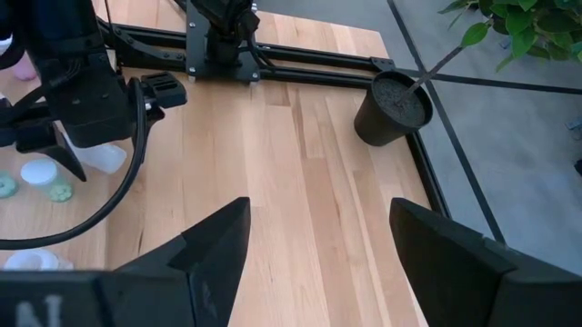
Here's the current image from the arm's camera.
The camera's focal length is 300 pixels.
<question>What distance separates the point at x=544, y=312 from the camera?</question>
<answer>Approximately 4.8 cm</answer>
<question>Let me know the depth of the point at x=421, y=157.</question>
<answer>Approximately 58.2 cm</answer>
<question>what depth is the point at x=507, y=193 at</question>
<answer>Approximately 193.4 cm</answer>
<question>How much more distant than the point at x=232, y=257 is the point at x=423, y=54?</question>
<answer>Approximately 233.0 cm</answer>
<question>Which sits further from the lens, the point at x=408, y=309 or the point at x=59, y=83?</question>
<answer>The point at x=408, y=309</answer>
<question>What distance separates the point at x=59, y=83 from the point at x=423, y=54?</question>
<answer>Approximately 266.6 cm</answer>
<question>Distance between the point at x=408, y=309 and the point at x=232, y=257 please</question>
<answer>Approximately 45.1 cm</answer>
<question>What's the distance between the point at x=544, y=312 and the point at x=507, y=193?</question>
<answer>Approximately 235.4 cm</answer>
